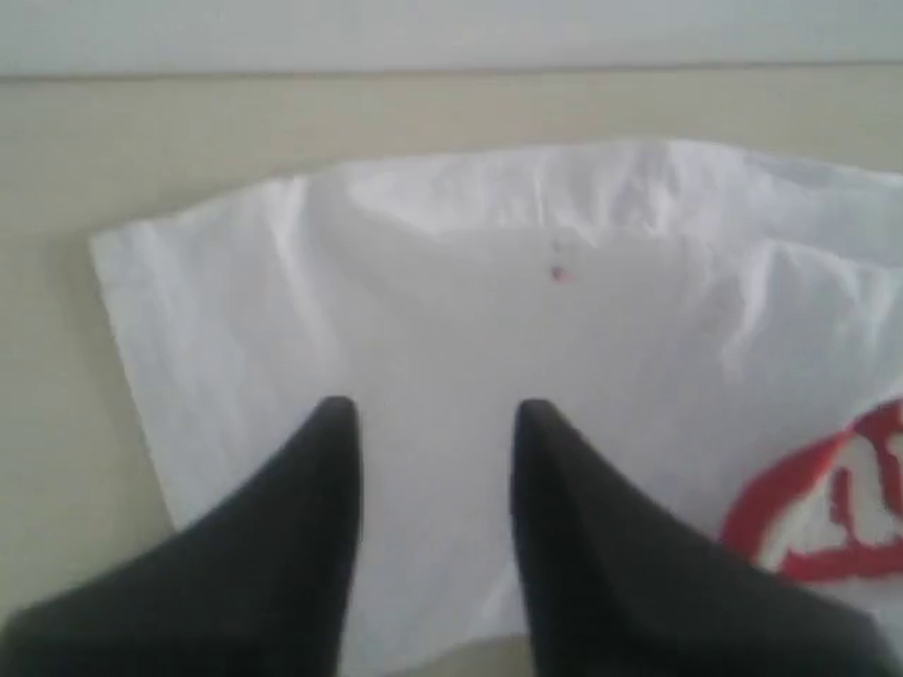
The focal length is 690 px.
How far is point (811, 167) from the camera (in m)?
0.320
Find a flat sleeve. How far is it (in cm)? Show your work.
Location: (494, 282)
Opposite edges: (494, 151), (514, 634)
Span in the image = sqrt((514 - 494)^2 + (634 - 151)^2) = 483 px
Physical span ≈ 18.7 cm
Depth = focal length * physical span / span in the image = 690 * 18.7 / 483 = 26.7 cm
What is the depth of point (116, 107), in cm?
26.1
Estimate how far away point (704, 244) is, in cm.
30.0
